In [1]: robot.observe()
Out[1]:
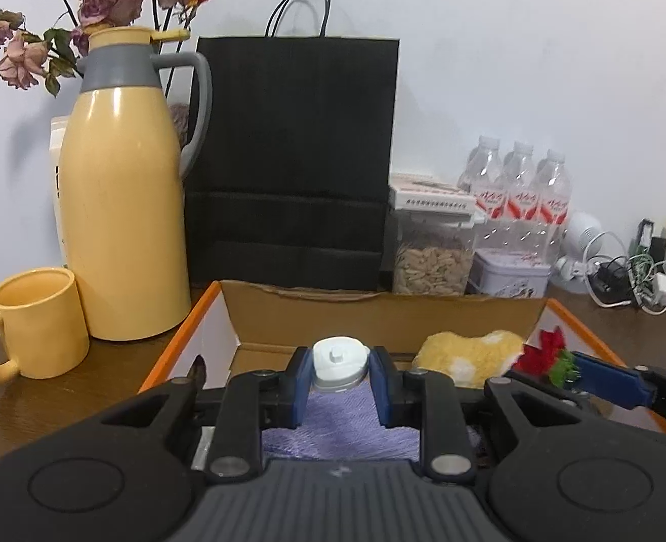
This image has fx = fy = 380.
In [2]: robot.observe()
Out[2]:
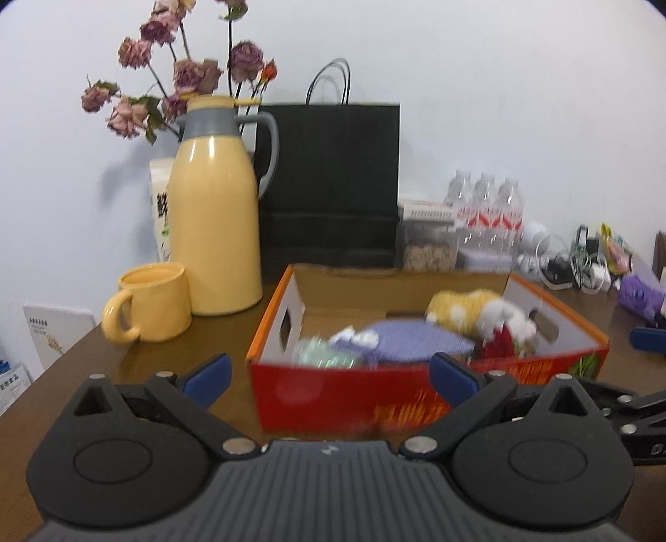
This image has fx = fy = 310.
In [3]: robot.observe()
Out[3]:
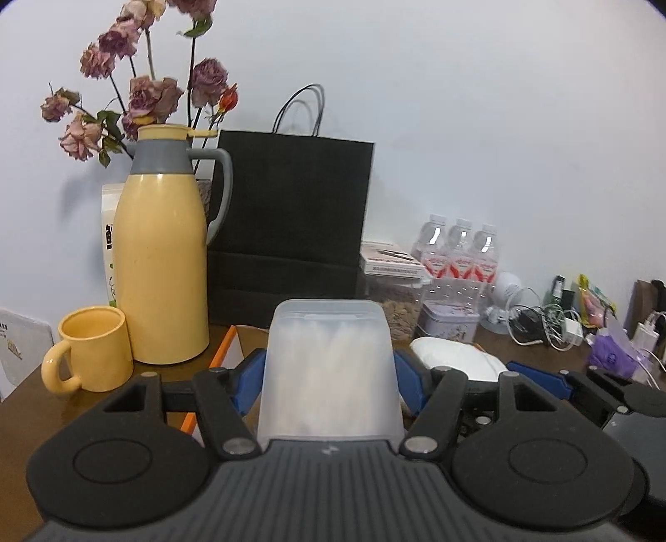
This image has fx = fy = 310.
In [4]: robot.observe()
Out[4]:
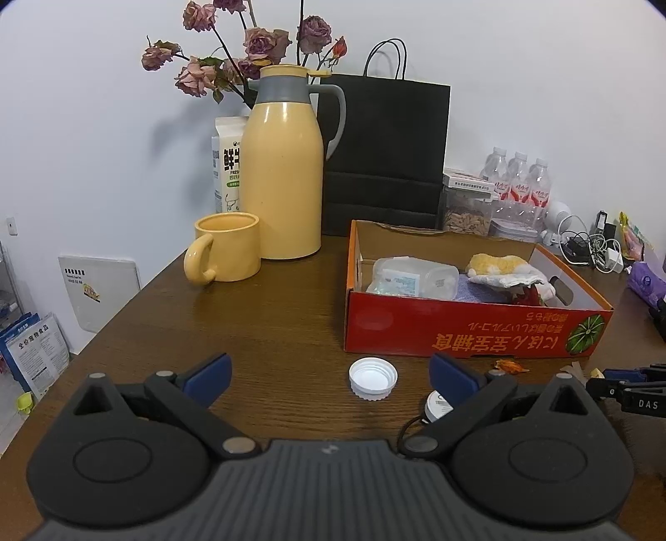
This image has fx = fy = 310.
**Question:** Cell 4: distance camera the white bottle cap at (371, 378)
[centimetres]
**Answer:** Approximately 25.3 centimeters.

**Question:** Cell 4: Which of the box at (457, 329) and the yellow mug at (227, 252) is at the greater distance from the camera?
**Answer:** The yellow mug, I'd say.

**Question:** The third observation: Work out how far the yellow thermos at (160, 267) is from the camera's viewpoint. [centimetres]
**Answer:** Somewhere near 34.1 centimeters.

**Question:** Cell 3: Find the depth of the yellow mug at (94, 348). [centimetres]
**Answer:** It's about 27.2 centimeters away.

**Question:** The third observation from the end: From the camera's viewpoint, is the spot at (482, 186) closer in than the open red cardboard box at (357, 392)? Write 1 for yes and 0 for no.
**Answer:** 0

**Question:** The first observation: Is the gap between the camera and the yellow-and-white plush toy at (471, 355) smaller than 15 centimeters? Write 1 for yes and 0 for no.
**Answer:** 0

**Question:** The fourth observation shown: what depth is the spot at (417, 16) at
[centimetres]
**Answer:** Its depth is about 50.2 centimeters.

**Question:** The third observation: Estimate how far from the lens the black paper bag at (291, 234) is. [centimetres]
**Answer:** The camera is 49.3 centimeters from the black paper bag at (291, 234).

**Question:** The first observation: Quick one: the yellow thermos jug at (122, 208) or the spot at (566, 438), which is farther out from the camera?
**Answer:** The farther one is the yellow thermos jug at (122, 208).

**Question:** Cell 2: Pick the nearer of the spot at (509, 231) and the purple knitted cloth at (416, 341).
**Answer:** The purple knitted cloth at (416, 341) is nearer the lens.

